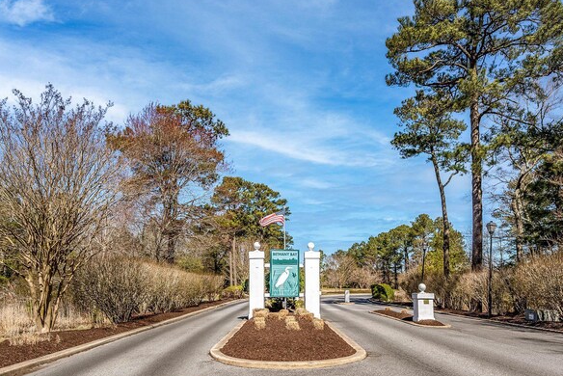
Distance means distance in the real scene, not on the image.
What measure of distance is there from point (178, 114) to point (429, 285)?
23.4 meters

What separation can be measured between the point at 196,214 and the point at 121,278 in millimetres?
16135

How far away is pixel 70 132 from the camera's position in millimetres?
13641

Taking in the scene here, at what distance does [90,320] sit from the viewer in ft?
58.6

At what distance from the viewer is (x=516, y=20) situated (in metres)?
24.4

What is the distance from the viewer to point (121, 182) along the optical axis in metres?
14.8

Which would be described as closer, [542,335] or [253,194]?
[542,335]

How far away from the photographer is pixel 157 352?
11.3 meters

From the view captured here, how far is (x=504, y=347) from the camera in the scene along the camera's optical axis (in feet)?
38.4

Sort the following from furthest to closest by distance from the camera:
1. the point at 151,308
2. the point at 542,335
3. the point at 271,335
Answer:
1. the point at 151,308
2. the point at 542,335
3. the point at 271,335

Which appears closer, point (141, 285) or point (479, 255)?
point (141, 285)

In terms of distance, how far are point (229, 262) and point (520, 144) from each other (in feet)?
134

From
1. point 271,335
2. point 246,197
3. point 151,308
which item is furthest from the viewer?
point 246,197

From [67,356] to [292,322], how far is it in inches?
247

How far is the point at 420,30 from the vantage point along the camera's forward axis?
25.4m

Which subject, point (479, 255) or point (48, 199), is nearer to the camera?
point (48, 199)

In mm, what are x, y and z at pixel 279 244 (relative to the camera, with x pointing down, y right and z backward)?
(8401, -372, -66450)

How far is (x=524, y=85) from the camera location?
84.2ft

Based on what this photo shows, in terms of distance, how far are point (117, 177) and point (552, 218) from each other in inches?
876

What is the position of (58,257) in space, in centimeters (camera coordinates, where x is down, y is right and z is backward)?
(213, -681, -1356)

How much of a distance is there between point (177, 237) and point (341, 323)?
16914 millimetres

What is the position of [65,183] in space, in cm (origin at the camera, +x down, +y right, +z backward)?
(-13, -647, -1331)

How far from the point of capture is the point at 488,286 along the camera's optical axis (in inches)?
858
